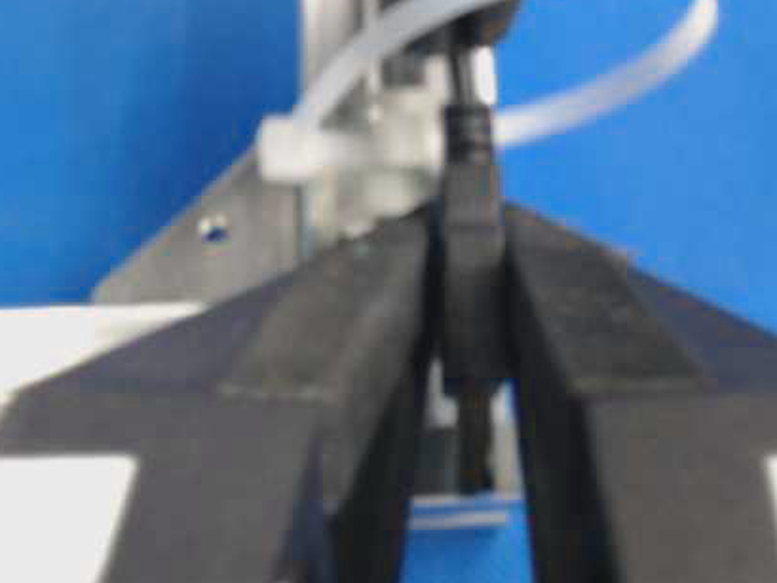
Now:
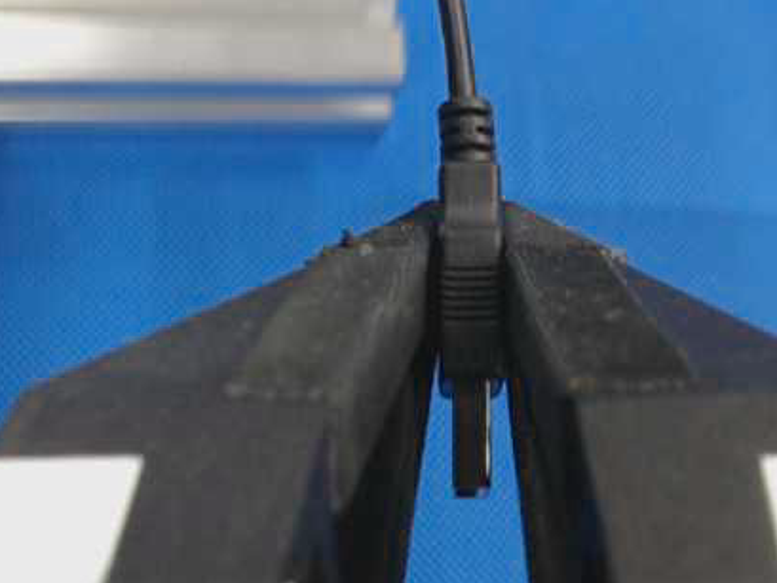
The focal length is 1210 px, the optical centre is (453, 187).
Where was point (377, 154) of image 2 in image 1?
[495, 564]
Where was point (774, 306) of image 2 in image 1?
out of view
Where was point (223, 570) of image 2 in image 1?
on the gripper
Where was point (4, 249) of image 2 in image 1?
out of view
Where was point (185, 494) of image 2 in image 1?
on the gripper
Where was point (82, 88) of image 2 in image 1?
hidden
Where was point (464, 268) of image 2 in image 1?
moved
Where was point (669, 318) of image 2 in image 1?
on the gripper
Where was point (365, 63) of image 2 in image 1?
hidden
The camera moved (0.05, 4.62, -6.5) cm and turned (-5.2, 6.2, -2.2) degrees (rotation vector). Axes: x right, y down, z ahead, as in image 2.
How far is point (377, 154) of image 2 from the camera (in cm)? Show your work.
Match in image 1: (495, 564)
Lens distortion: small
Corrected for the turn = (495, 564) rotated by (5.2, -6.2, 2.2) degrees = (352, 446)
Disparity in y = 446 − 154 = 292 px
Pixels from centre = 446 − 187 = 259 px
Depth = (focal length × move down − pixels from centre × move ahead) ÷ disparity = (1210 × 4.62 − 259 × (-6.5)) ÷ 292 = (5590.2 − (-1683.5)) ÷ 292 = 7273.7 ÷ 292 = 24.9 cm
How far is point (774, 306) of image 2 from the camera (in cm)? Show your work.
Match in image 1: out of view, so can't triangulate
Depth ≈ 25.5 cm
